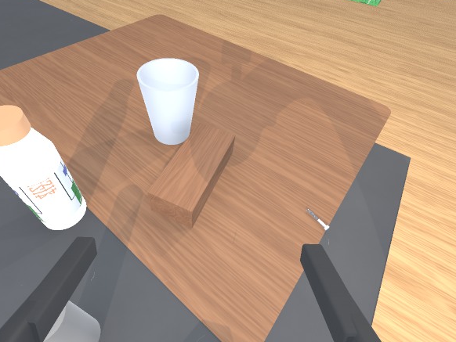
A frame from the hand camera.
With a tolerance of 2.5 centimeters, is the gripper pointed at the block @ column 191, row 174?
No

The cup @ column 169, row 103 is the target. How far do I shift sideways and vertically to align?
Left: 4.4 centimeters, up: 2.9 centimeters

Tell me whether the jaws would still fall short of the bottle @ column 31, row 167 once pushed 5 centimeters along their axis.
Yes

Advance the TCP 6.9 centimeters along its approach direction: would it remain short of the bolt @ column 317, row 219?
Yes

Depth of the cup @ column 169, row 103 from the viewer?
28.9 centimeters

Give the lateral move that would center the gripper on the bottle @ column 31, row 167.
Left: 13.3 centimeters

